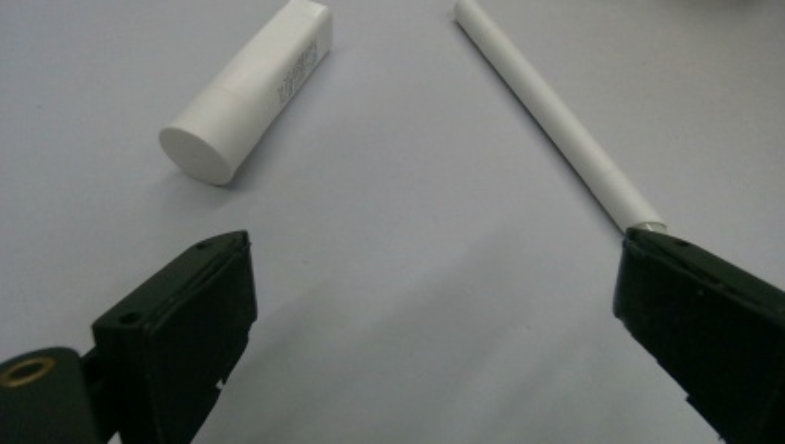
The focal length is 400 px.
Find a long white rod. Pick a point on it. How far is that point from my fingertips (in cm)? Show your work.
Where the fingertips would meet: at (427, 248), depth ~ 11.4 cm
Long white rod: at (630, 211), depth ~ 14.2 cm
Forward = object depth - fingertip depth = 14.2 - 11.4 = 2.8 cm
Right of the fingertips ~ 7.5 cm
Down from the fingertips ~ -1.1 cm
Straight-line distance = sqrt(forward**2 + right**2 + down**2) = sqrt(2.8**2 + 7.5**2 + (-1.1)**2) = 8.1 cm
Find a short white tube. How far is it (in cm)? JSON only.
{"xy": [208, 139], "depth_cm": 12.3}
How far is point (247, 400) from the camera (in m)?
0.11
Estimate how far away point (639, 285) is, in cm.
7.8
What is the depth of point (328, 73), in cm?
17.8
